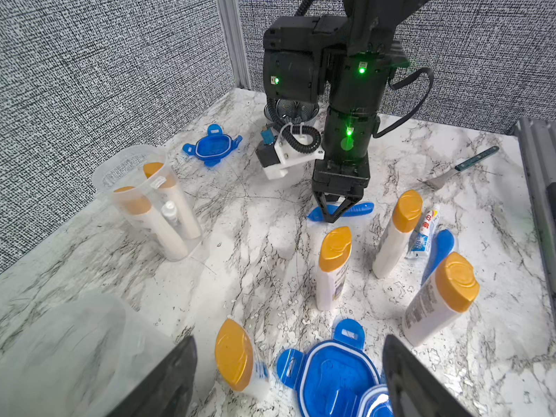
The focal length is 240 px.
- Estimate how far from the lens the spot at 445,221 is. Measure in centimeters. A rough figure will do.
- 35 cm.
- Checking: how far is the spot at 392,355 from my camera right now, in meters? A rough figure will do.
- 0.08 m.
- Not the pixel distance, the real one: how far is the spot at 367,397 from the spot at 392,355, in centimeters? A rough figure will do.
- 19 cm.
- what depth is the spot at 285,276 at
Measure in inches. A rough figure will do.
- 12 in.
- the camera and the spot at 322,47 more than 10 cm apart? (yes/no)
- Yes.
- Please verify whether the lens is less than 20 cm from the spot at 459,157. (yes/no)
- No.
